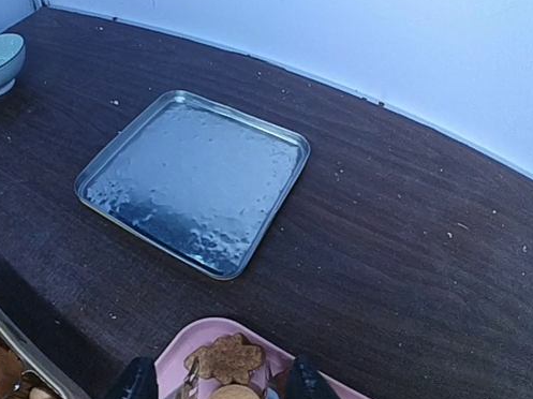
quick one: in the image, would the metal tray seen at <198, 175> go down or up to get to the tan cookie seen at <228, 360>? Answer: Down
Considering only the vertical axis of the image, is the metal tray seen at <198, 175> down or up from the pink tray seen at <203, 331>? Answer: Up
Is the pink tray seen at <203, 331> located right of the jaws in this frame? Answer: No
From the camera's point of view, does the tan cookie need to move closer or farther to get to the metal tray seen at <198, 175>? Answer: Farther
